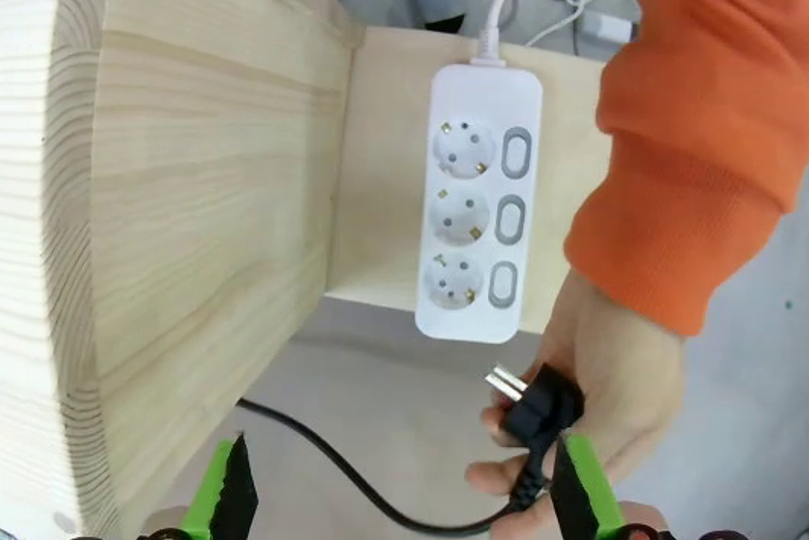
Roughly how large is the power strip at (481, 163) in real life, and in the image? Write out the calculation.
Real span: about 17.6 cm
Opposite edges: (468, 339), (489, 65)
Apparent span = sqrt((489 - 468)^2 + (339 - 65)^2) = 275 px
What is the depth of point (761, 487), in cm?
143.3
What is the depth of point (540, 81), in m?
0.34
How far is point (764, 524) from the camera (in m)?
1.47
